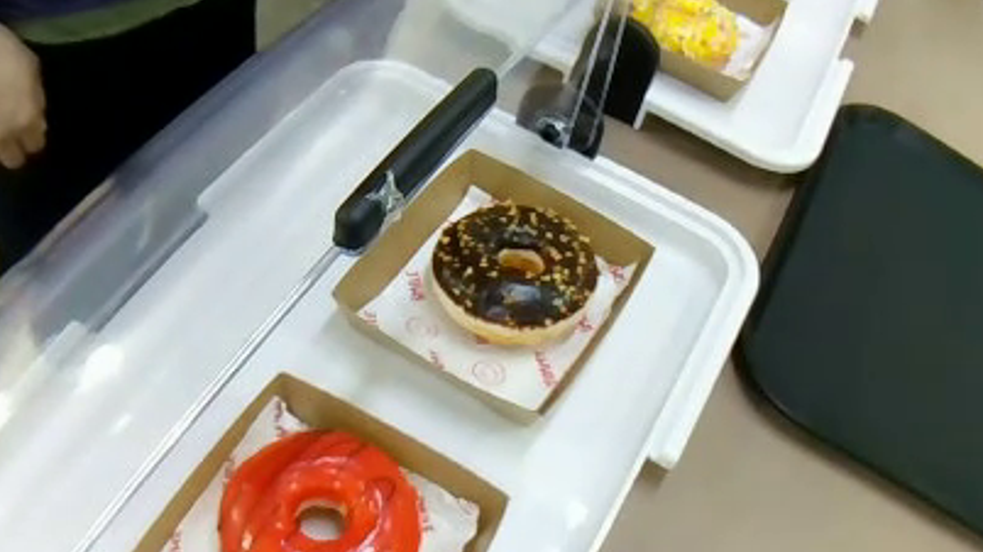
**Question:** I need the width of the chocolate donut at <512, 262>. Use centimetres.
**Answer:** 8.8 cm

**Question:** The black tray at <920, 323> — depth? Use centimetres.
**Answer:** 55.5 cm

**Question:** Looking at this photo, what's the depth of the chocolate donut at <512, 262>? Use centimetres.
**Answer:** 48.7 cm

